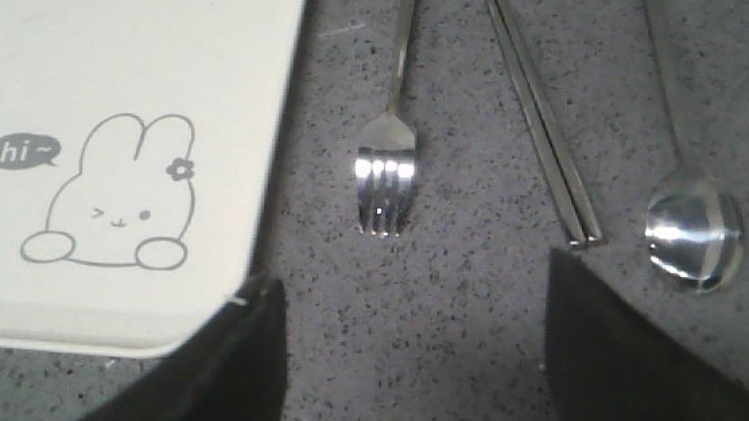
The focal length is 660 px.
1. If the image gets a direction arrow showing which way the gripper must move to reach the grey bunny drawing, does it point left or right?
left
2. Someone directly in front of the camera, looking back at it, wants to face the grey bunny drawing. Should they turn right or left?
right
